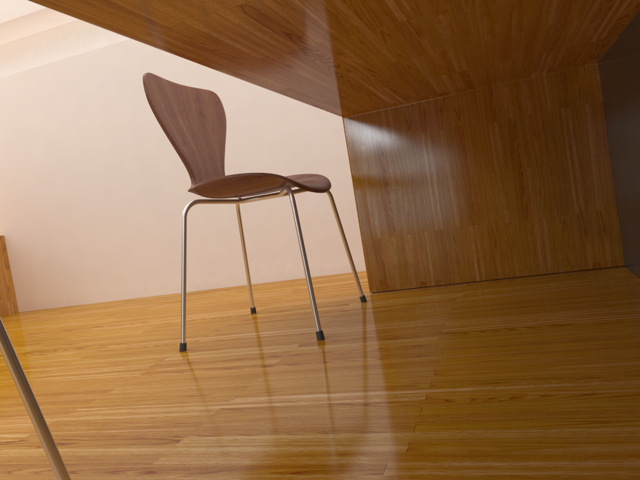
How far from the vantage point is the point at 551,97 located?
5.12ft

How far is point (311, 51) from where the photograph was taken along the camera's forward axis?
0.96 metres

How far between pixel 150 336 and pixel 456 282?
3.02 feet

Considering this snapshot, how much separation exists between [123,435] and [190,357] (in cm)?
44

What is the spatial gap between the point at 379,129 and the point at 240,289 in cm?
104

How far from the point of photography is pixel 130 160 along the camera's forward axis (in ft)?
8.81

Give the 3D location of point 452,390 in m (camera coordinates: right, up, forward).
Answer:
(0.19, -0.22, 0.82)

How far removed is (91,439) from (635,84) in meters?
1.21

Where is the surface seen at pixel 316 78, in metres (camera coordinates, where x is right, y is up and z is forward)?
(-0.01, 0.34, 1.17)

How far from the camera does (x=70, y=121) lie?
2771 mm

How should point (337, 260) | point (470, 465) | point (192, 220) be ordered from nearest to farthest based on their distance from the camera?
1. point (470, 465)
2. point (337, 260)
3. point (192, 220)

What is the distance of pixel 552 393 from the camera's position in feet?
2.45

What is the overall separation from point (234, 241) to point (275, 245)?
0.20 m

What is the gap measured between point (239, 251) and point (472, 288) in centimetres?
126

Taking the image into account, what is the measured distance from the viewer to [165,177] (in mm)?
2637

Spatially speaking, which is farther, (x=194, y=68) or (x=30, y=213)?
(x=30, y=213)

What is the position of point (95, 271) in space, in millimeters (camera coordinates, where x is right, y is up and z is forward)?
(-1125, -156, 2819)

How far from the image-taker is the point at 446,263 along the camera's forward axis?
170 cm

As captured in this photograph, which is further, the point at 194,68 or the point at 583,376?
the point at 194,68

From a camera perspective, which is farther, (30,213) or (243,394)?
(30,213)

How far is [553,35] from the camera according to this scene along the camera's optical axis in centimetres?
113

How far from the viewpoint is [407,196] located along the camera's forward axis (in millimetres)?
1713

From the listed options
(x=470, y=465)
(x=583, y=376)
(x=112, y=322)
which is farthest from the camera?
(x=112, y=322)
